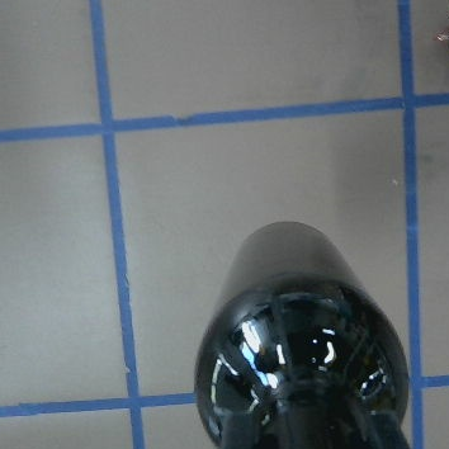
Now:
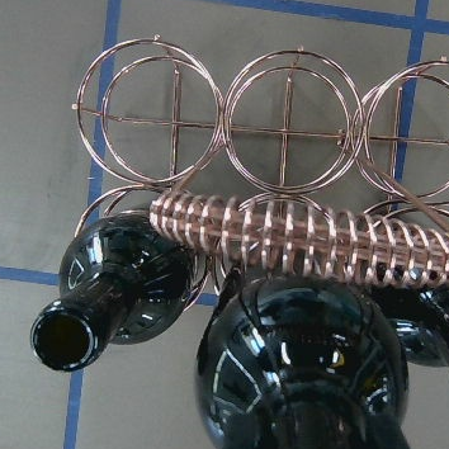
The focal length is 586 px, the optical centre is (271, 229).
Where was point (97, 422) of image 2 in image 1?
[438, 245]
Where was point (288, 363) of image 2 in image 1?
moved
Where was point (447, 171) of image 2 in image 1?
out of view
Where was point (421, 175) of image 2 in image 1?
out of view
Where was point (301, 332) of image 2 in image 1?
moved
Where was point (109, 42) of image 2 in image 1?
out of view
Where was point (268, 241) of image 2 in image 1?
out of view
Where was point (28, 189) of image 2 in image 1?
[336, 17]
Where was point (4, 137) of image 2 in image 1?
out of view
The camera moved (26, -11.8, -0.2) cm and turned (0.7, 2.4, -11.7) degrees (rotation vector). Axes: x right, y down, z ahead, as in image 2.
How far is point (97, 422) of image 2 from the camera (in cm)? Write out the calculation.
In image 1: (438, 245)
Lens distortion: small
Without the rotation = (438, 245) rotated by (-0.7, -2.4, 11.7) degrees = (405, 283)
Parallax in x = 405 - 97 = 308 px
Pixels from centre = 405 - 271 = 134 px
Depth = (focal length · move right - pixels from centre · move ahead) / parallax = (586 · 26 - 134 · (-0.2)) / 308 = (15236 - (-26.8)) / 308 = 15262.8 / 308 = 49.6 cm
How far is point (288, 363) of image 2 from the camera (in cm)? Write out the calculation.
In image 1: it moved, so can't triangulate
Estimated depth ≈ 16.8 cm
